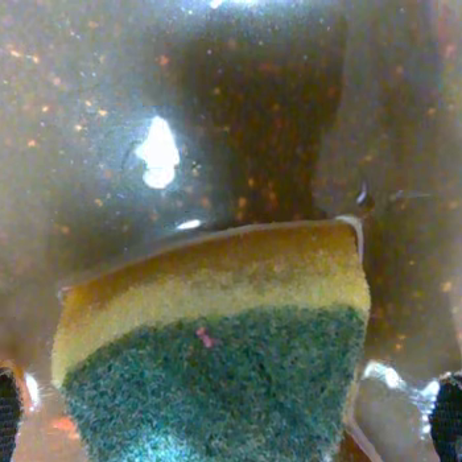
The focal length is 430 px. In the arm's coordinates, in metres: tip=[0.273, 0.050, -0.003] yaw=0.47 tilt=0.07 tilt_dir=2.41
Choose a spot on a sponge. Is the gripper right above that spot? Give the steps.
Sponge: pixel (215, 345)
Going straight down, the gripper lands at: (222, 393)
Offset right in the picture ≈ 0.000 m
Offset up in the picture ≈ 0.024 m
Picture right, in the arm's axes = (cos(yaw), sin(yaw)) = (cos(0.47), sin(0.47)) = (0.892, 0.453)
Picture up, in the arm's axes = (-sin(yaw), cos(yaw)) = (-0.453, 0.892)
Move = offset right · picture right + offset up · picture up = 0.000 · (0.892, 0.453) + 0.024 · (-0.453, 0.892) = (-0.011, 0.021) m
New position = tip + move = (0.273, 0.050) + (-0.011, 0.021) = (0.262, 0.071) m
Length of the move = √((-0.011)² + 0.021²) = 0.024 m
Lined up (within 0.02 m)? 0.024 ≥ 0.02, so no
